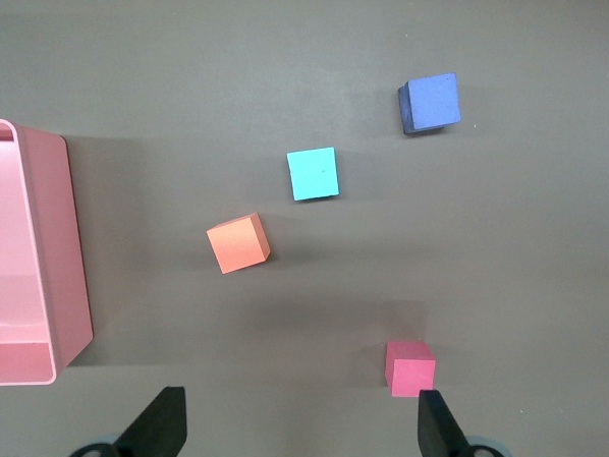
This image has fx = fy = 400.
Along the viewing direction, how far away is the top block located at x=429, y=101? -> 47.7 centimeters.
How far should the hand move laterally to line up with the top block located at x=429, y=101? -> Right by 13.1 centimeters.
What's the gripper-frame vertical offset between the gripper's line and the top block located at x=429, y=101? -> Up by 21.3 centimeters.
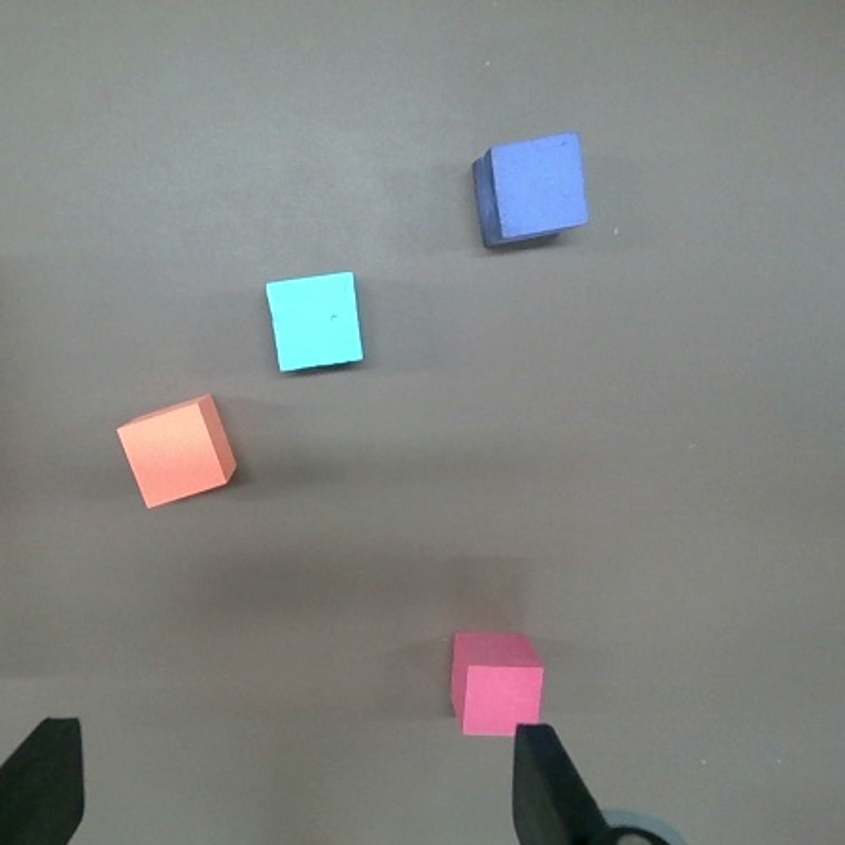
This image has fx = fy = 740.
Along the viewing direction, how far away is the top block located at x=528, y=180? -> 47.5 centimeters.
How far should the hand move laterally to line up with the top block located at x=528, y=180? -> Right by 12.7 centimeters.
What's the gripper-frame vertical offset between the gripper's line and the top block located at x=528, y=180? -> Up by 21.7 centimeters.
